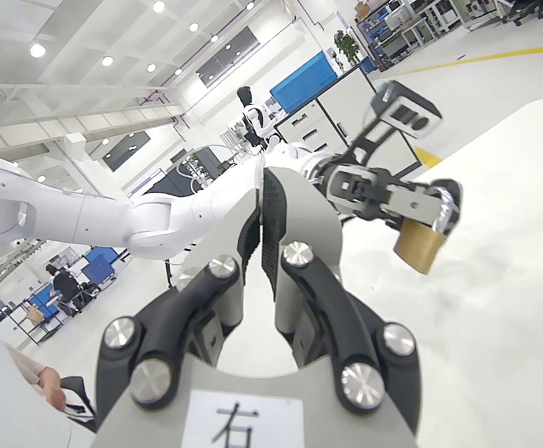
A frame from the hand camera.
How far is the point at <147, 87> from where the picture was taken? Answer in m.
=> 5.848 meters
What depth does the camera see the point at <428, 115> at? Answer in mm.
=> 293 millimeters
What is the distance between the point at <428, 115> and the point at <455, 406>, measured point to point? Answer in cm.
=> 27.3 centimeters
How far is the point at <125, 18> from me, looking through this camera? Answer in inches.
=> 162.7 inches
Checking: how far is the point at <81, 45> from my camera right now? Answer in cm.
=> 401.1 centimeters
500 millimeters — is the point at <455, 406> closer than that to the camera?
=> Yes
